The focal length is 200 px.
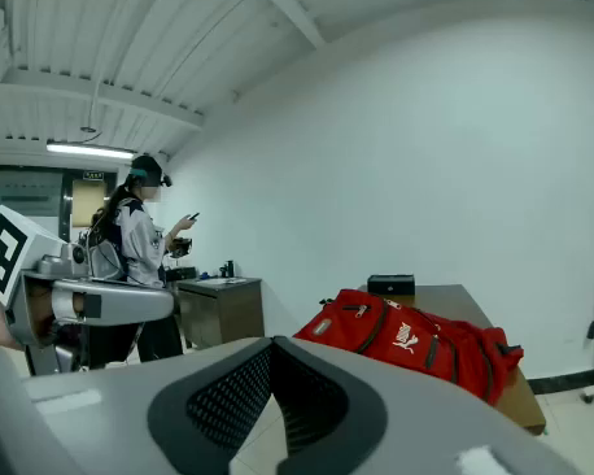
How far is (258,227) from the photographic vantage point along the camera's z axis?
1689 millimetres

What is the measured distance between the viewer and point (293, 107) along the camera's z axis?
4.815 ft

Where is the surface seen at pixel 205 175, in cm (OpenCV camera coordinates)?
(-109.5, -75.9, 215.9)

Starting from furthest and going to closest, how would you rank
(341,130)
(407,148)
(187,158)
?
(187,158) → (341,130) → (407,148)

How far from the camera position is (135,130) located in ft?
6.872

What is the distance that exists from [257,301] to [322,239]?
80.9 centimetres

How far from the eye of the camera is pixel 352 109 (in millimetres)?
1214

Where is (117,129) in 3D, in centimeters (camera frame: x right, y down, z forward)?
(-249.9, -159.1, 190.9)

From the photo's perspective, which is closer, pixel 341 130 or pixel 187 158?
pixel 341 130

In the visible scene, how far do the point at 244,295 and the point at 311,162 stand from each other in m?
1.171

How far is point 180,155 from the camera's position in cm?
254.7

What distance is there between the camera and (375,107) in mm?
1130

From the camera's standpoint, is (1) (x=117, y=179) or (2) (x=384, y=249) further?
(1) (x=117, y=179)

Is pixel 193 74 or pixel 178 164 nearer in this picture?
pixel 193 74

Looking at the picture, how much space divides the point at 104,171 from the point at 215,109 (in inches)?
95.18

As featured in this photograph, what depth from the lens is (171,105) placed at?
1.843 metres

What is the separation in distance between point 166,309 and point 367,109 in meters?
1.491

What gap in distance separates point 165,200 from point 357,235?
312.4 centimetres

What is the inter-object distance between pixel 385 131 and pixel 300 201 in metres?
0.754

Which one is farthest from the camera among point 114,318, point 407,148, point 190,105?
point 190,105

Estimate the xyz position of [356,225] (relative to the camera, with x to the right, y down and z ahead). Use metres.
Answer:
(0.380, -0.080, 1.242)

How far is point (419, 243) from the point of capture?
1037mm

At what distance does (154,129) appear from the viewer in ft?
7.271
